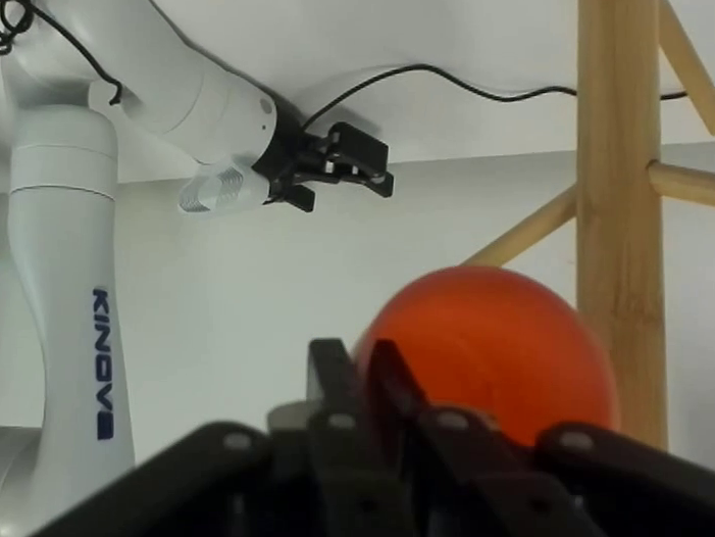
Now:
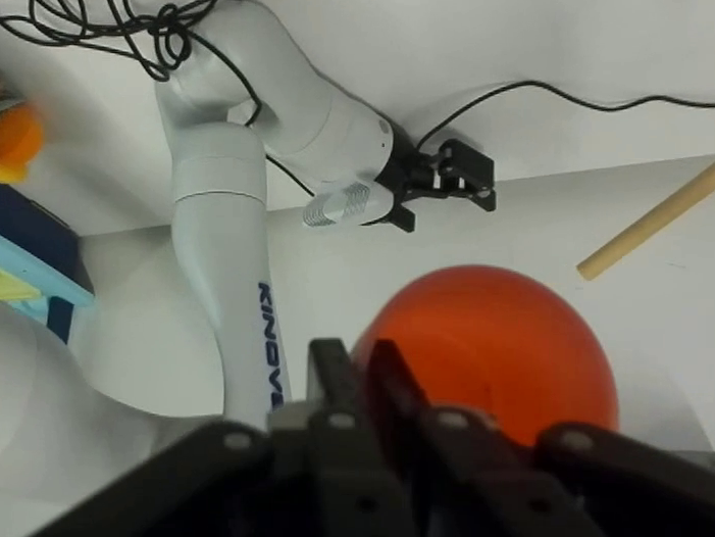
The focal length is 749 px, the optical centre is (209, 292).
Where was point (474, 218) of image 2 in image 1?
[369, 204]
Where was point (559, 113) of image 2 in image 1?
[456, 99]
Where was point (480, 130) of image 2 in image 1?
[376, 110]
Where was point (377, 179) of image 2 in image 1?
[255, 165]
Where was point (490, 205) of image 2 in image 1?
[386, 191]
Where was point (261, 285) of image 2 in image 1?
[97, 291]
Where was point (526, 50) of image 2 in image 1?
[411, 34]
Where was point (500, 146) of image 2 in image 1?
[397, 128]
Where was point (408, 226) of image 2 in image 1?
[306, 205]
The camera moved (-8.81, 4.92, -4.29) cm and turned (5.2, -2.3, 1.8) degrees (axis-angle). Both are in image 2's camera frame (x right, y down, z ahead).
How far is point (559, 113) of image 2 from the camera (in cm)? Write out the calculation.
Same point in image 1: (456, 99)
Lens distortion: small
Corrected for the turn = (456, 99) rotated by (-5.2, 2.3, -1.8) degrees = (479, 160)
Shift in x = 479 - 559 = -80 px
Pixels from centre = 479 - 209 = 270 px
Depth = (focal length × move right - pixels from centre × move ahead) / shift = (749 × (-8.81) - 270 × (-4.29)) / (-80) = (-6598.69 - (-1158.3)) / (-80) = -5440.39 / (-80) = 68.0 cm
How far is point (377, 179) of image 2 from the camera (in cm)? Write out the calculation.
Same point in image 1: (255, 165)
Lens distortion: small
Corrected for the turn = (255, 165) rotated by (-5.2, 2.3, -1.8) degrees = (282, 232)
Shift in x = 282 - 377 = -95 px
Pixels from centre = 282 - 209 = 73 px
Depth = (focal length × move right - pixels from centre × move ahead) / shift = (749 × (-8.81) - 73 × (-4.29)) / (-95) = (-6598.69 - (-313.17)) / (-95) = -6285.52 / (-95) = 66.2 cm
